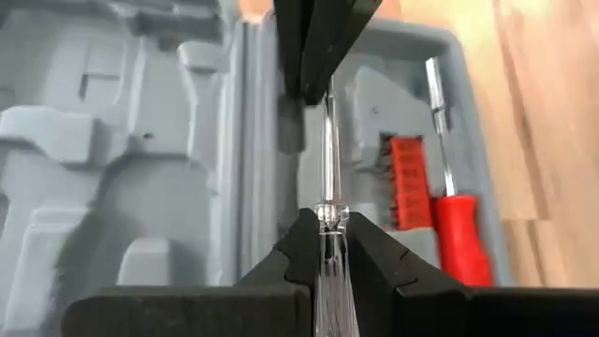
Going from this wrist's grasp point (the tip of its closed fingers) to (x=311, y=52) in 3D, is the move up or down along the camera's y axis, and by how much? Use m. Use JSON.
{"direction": "up", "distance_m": 0.057}

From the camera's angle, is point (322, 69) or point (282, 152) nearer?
point (322, 69)

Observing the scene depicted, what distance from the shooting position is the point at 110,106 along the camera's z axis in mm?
146

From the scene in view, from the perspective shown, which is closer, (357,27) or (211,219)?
(357,27)

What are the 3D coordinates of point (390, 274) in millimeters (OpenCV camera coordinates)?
(19, 22, 64)

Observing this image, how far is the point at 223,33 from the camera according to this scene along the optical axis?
0.162m

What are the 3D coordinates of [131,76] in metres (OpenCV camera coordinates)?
(-0.086, -0.048, 0.152)

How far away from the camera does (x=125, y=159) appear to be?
0.140 m

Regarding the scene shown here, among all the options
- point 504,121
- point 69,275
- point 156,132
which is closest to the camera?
point 69,275

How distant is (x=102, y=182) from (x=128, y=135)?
0.025m

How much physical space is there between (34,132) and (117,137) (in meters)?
0.031

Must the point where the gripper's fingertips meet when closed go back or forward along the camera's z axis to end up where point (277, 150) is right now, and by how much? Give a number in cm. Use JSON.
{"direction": "forward", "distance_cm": 3.4}

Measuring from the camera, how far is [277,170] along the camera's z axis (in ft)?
0.462

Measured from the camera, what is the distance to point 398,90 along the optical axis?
174 millimetres

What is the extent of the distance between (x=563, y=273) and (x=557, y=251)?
0.013 m

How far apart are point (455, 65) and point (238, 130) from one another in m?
0.135

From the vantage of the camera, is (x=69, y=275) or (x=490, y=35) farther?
(x=490, y=35)

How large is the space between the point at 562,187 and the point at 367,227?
0.184m

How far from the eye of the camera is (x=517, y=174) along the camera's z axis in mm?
191

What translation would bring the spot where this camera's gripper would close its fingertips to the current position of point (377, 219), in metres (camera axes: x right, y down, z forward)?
(0.027, 0.004, 0.039)

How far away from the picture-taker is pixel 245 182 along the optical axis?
140 mm

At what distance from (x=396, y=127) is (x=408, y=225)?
0.053m

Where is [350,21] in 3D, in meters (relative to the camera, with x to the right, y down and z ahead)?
(0.014, -0.045, 0.090)

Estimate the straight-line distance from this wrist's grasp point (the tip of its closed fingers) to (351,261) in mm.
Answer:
20

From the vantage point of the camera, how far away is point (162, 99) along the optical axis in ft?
0.500

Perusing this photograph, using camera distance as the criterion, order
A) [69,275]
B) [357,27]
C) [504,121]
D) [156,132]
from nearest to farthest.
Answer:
[357,27]
[69,275]
[156,132]
[504,121]

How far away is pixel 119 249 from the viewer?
130 mm
